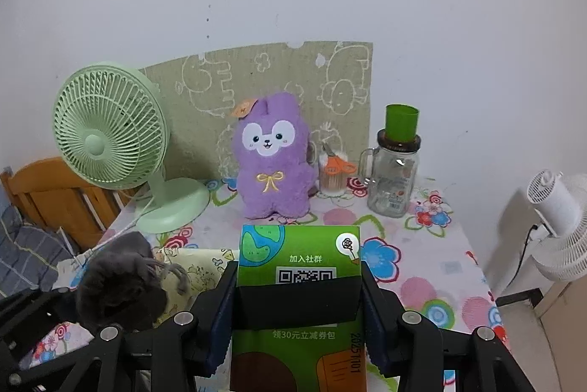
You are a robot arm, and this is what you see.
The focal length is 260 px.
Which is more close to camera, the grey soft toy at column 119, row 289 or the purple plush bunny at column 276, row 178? The grey soft toy.
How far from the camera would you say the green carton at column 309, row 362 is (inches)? 3.2in.
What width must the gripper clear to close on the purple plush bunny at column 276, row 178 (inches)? 4.7in.
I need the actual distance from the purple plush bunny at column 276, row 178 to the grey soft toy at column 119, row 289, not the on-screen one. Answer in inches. 13.1in.
